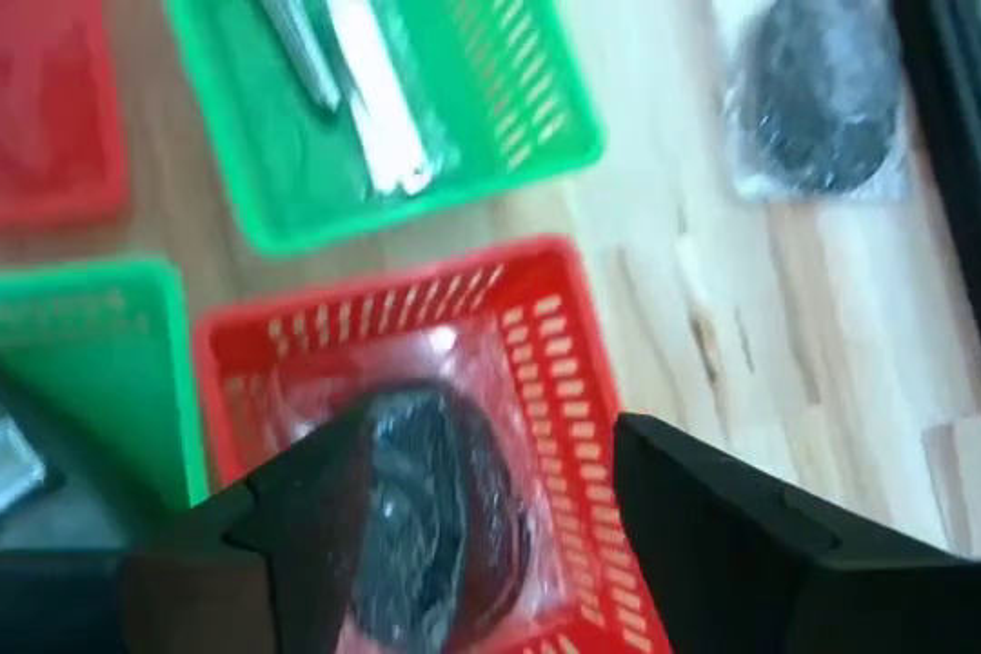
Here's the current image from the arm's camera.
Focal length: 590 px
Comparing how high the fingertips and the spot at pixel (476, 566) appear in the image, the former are higher.
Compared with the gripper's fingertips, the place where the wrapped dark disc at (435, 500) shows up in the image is lower.
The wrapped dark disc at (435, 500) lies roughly 85 millimeters from the fingertips.
